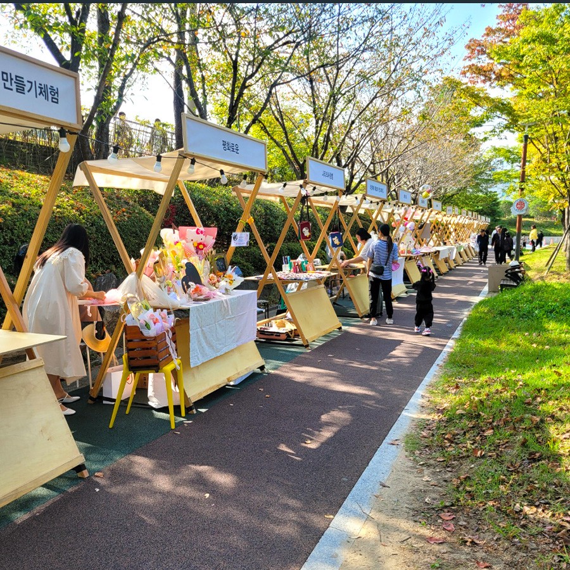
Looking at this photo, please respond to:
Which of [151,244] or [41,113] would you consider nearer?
[41,113]

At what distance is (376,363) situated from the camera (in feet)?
23.1

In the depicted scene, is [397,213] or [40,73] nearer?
[40,73]

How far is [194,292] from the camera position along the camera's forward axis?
18.7 feet

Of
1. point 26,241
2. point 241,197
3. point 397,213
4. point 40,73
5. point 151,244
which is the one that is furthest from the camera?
point 397,213

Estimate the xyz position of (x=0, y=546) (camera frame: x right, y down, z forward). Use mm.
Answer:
(-1667, 1533, 2924)

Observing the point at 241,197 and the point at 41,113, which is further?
the point at 241,197

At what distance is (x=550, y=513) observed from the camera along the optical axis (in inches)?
125

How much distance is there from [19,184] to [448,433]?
265 inches

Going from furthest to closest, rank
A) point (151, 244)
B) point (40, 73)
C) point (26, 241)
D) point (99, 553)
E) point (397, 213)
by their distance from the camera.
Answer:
1. point (397, 213)
2. point (26, 241)
3. point (151, 244)
4. point (40, 73)
5. point (99, 553)

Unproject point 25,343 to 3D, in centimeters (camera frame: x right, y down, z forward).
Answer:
(-179, 41, 345)

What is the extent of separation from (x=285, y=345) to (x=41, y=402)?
4.82m

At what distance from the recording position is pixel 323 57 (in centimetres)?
1295

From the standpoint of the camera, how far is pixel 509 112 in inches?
717

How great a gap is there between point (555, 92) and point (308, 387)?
41.8 ft

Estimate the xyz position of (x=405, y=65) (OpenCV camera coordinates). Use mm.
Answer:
(3461, -6295, 14289)

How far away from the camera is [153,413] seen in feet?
16.5

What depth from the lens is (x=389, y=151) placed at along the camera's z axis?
20844 mm

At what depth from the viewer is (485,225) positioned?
41.2m

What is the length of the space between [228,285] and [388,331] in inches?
158

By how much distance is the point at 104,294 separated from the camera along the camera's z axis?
16.9 feet

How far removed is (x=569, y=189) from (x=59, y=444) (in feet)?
53.2

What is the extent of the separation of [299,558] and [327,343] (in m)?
5.45
